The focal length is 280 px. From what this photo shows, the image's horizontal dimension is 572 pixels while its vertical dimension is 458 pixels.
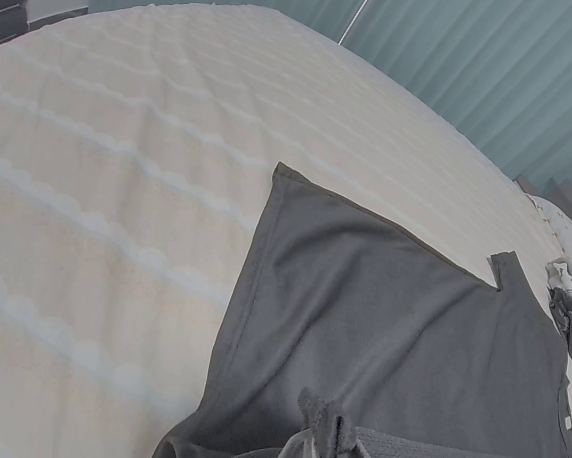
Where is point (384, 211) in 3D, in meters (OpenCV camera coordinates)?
(0.127, -0.026, 0.355)

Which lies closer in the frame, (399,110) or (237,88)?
(237,88)

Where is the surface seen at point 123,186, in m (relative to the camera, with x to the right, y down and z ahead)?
(-0.131, -0.039, 0.215)

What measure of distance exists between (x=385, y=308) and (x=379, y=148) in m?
0.346

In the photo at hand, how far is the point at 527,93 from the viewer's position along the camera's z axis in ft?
3.759

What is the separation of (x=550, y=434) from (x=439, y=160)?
2.086ft

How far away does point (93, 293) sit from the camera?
0.154m

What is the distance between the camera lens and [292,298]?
20.1 cm

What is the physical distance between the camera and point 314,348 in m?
0.177

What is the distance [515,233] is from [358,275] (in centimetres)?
70.0

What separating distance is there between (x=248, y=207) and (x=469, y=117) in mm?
1652

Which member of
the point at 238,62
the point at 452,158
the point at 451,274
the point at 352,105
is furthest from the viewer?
the point at 452,158

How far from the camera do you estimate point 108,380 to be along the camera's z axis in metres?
0.125

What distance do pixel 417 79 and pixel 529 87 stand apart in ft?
2.064

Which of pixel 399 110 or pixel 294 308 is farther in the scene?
pixel 399 110

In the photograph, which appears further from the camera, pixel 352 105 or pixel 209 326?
pixel 352 105

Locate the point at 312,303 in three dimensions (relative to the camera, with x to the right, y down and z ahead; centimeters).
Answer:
(2.0, 5.6, 20.3)

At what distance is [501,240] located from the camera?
1.729ft

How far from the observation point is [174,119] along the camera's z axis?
0.981 ft

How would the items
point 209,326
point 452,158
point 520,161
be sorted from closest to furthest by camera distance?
point 209,326 → point 452,158 → point 520,161

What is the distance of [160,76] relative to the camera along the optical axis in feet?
1.159

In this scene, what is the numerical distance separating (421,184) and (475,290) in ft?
0.735

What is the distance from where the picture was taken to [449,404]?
7.27 inches
